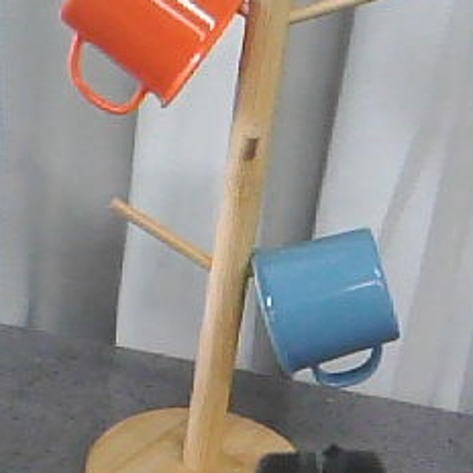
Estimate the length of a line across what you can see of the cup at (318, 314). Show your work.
Real size ≈ 6.7 cm
Endpoints: (268, 328), (388, 295)
Size in the image = √((388 - 268)² + (328 - 295)²) = 124 px
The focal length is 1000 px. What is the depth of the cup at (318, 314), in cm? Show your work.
Depth = focal length · real size / size in the image = 1000 · 6.7 / 124 = 54.0 cm
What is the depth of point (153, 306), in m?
0.74
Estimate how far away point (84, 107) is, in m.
0.71
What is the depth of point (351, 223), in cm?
69.5
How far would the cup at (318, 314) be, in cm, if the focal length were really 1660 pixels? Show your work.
Depth = focal length · real size / size in the image = 1660 · 6.7 / 124 = 89.7 cm
